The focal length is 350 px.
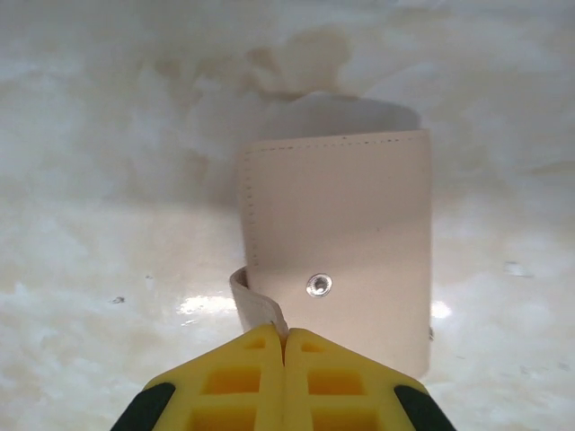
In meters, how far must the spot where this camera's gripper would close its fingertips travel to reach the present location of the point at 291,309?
0.036

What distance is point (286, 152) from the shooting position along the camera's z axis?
118mm

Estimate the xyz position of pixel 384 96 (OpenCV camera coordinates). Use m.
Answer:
(0.041, -0.049, 0.140)

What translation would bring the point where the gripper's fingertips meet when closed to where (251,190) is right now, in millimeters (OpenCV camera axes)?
(-11, -43, 23)

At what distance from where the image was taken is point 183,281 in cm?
15.7

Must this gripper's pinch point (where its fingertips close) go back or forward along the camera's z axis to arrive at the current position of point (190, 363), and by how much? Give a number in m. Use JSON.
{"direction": "back", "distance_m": 0.023}

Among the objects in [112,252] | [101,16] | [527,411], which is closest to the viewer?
[101,16]

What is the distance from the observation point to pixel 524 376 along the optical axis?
170 millimetres

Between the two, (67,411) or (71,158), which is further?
(67,411)

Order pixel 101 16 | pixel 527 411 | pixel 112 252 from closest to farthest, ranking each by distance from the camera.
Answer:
pixel 101 16 < pixel 112 252 < pixel 527 411

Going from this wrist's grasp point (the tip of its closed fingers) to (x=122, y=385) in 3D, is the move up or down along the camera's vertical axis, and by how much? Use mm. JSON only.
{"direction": "down", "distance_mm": 46}

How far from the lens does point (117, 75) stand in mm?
137

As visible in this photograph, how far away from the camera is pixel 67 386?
169mm

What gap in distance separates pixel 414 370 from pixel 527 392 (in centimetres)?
6.6

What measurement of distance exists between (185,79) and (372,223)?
0.092m

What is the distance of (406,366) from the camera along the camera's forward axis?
6.09 inches

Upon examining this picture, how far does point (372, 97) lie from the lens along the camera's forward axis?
0.459 ft

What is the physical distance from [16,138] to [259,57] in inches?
4.09

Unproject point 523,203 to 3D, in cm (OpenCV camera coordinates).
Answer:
(10.4, -0.7, 15.0)

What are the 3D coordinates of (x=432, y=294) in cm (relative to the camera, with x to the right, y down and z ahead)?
(6.9, 3.5, 16.0)

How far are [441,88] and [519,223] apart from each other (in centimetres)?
6.8

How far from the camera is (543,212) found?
151 mm

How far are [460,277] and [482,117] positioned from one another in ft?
0.228

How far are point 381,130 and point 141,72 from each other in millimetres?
98

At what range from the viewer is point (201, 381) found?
0.066 metres

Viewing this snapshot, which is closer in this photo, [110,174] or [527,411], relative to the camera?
[110,174]
